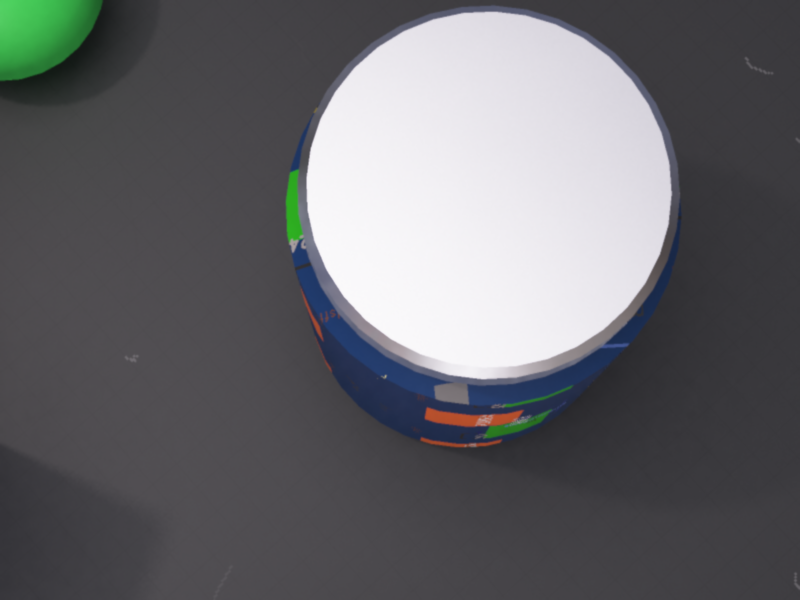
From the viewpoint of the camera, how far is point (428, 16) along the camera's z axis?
0.349 metres

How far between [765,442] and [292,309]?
13.2 cm

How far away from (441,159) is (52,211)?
0.547 ft

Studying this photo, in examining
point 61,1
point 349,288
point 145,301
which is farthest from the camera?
point 145,301

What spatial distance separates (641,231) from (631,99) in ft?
0.088

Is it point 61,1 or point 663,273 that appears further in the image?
point 61,1

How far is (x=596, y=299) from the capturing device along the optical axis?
1.108ft

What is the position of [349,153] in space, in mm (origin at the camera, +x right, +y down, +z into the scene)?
(-10, -29, 342)

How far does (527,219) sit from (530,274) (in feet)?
0.036

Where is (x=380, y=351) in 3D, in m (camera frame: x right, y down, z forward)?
(-0.004, 0.010, 0.348)

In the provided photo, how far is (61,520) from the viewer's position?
1.506ft

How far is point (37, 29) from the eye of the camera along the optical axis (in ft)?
1.436

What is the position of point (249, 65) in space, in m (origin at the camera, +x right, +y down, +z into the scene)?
(-0.042, -0.065, 0.480)

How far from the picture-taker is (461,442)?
1.451 ft

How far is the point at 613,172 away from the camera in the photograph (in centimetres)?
34.2

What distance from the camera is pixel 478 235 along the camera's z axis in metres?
0.340

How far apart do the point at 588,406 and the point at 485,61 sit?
0.477ft

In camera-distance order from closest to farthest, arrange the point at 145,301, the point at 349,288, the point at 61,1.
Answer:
the point at 349,288 < the point at 61,1 < the point at 145,301

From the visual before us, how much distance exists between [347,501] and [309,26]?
5.22 inches

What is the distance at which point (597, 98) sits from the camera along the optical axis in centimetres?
34.4

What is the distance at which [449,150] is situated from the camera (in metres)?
0.343
